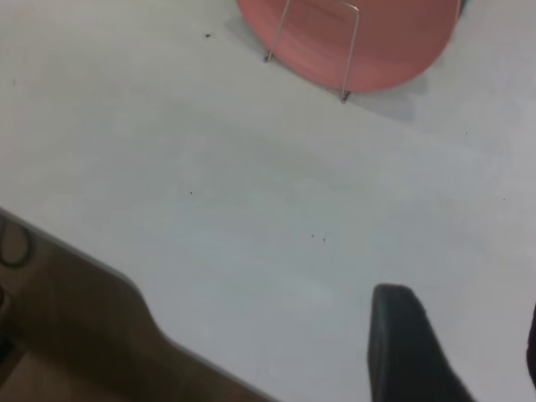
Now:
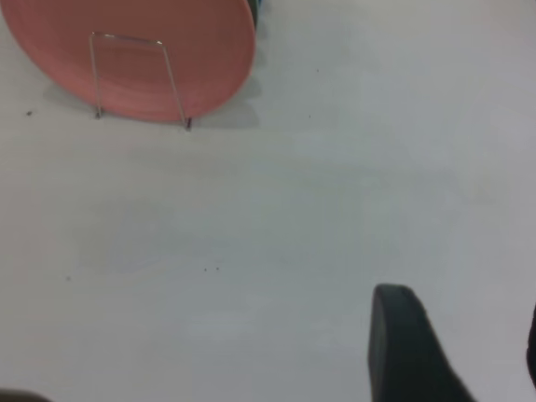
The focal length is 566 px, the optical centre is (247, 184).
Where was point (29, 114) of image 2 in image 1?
[207, 36]
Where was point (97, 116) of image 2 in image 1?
[265, 59]
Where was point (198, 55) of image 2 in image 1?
[384, 34]
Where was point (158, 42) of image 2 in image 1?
[355, 8]
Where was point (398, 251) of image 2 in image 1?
[508, 295]
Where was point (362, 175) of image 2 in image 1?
[499, 208]
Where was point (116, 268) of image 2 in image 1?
[234, 200]
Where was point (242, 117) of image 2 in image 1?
[400, 109]
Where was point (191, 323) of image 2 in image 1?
[283, 277]
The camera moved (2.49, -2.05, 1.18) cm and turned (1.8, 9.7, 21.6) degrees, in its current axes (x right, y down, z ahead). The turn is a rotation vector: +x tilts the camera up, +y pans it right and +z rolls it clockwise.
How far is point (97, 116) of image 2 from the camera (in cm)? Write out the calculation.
Match in image 1: (265, 59)
Lens distortion: small
Without the rotation = (265, 59) rotated by (-1.8, -9.7, -21.6) degrees = (126, 96)
Shift in x = 126 - 97 = 29 px
Pixels from centre = 126 - 247 = -121 px
Depth = (focal length * move right - pixels from centre * move ahead) / shift = (566 * 2.49 - (-121) * 1.18) / 29 = (1409.34 - (-142.78)) / 29 = 1552.12 / 29 = 53.5 cm
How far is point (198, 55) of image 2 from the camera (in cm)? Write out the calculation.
Match in image 1: (384, 34)
Lens distortion: small
Without the rotation = (384, 34) rotated by (-1.8, -9.7, -21.6) degrees = (228, 34)
Shift in x = 228 - 198 = 30 px
Pixels from centre = 228 - 247 = -19 px
Depth = (focal length * move right - pixels from centre * move ahead) / shift = (566 * 2.49 - (-19) * 1.18) / 30 = (1409.34 - (-22.42)) / 30 = 1431.76 / 30 = 47.7 cm
